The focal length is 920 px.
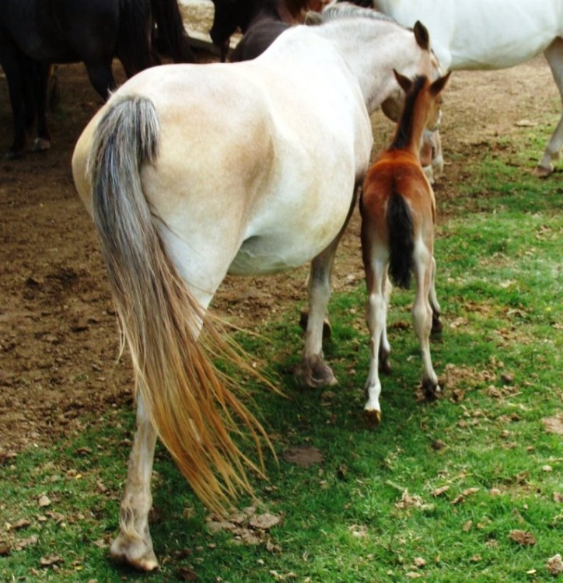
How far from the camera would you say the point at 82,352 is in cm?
479

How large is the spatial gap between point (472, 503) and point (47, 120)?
6.82 meters

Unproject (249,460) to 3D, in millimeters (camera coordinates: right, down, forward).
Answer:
(-123, 645, 3521)

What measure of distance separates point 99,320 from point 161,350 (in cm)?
230

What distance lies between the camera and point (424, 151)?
5.07 m

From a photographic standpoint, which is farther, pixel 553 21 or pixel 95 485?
pixel 553 21

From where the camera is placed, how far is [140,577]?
314 centimetres

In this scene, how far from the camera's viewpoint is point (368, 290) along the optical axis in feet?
13.4

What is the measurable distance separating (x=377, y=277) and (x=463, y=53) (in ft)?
12.2

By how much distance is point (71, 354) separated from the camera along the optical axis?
4.77 m

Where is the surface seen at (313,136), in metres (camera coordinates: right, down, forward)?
(0.12, -0.60, 3.55)

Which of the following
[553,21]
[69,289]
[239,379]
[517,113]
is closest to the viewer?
[239,379]

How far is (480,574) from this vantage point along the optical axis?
10.3 feet

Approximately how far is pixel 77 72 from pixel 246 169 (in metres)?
8.02

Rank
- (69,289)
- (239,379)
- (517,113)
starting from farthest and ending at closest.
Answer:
(517,113)
(69,289)
(239,379)

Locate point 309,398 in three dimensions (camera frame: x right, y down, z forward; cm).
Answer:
(13, 50, 436)

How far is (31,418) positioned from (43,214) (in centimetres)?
293

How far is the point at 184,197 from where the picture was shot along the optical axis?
2.96 metres

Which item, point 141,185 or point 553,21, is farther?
point 553,21

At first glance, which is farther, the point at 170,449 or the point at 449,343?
the point at 449,343

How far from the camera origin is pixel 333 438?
157 inches

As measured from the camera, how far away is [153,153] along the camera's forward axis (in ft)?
9.51

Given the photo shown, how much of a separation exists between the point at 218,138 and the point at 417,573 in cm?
162
